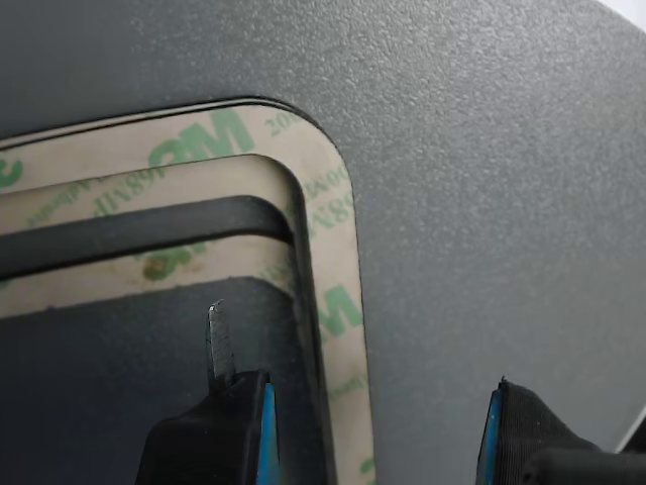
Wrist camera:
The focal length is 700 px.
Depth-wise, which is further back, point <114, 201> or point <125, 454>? point <125, 454>
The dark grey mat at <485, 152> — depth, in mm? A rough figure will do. 176 mm
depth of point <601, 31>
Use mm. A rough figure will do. 165 mm
